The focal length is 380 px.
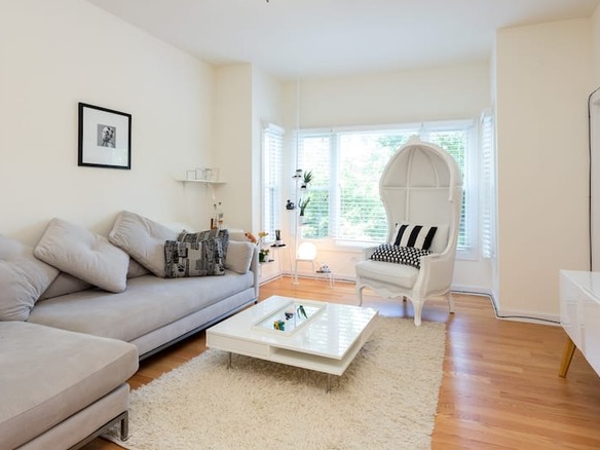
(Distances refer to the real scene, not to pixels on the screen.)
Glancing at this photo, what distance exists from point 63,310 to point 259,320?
119 cm

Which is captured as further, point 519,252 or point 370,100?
point 370,100

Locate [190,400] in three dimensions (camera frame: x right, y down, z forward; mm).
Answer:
(-612, 981, 2134)

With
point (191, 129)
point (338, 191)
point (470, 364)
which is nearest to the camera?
point (470, 364)

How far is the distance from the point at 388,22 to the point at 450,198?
1.75 metres

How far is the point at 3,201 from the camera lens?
262 cm

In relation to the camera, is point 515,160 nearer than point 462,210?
Yes

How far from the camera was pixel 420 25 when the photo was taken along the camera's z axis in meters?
3.56

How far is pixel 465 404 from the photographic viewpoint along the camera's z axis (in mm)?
2107

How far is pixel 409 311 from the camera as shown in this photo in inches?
150

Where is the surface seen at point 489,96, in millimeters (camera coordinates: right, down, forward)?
(2232, -1518, 4444)

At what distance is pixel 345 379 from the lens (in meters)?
2.34

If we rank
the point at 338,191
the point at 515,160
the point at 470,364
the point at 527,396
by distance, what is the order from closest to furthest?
the point at 527,396
the point at 470,364
the point at 515,160
the point at 338,191

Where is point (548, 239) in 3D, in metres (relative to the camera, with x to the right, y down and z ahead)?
(2.27, 0.14, 3.45)

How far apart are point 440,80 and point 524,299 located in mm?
2749

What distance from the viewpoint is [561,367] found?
2.39 meters

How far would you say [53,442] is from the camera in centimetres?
147

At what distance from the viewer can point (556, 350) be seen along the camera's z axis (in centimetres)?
280

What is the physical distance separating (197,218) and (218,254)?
4.24ft

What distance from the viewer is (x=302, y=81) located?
5.31 metres

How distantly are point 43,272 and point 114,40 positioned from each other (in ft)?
7.11

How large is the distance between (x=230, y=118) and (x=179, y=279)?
238 centimetres

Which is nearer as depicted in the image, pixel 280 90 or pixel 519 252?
pixel 519 252
